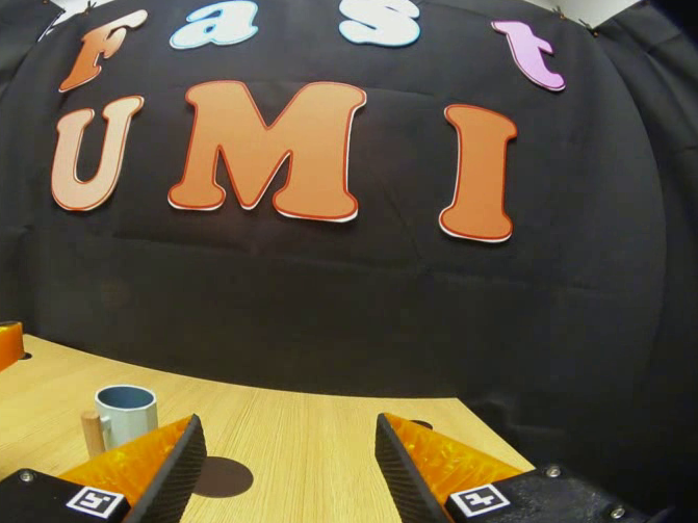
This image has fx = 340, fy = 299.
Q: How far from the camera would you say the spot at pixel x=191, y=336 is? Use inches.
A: ~23.2 inches.
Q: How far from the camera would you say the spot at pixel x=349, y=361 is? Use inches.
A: ~23.7 inches.
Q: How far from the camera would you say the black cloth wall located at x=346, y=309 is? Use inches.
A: ~23.2 inches.
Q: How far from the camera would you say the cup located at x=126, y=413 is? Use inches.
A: ~9.9 inches.
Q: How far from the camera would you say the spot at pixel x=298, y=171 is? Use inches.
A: ~21.8 inches.
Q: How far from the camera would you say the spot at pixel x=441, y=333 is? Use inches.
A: ~23.7 inches.
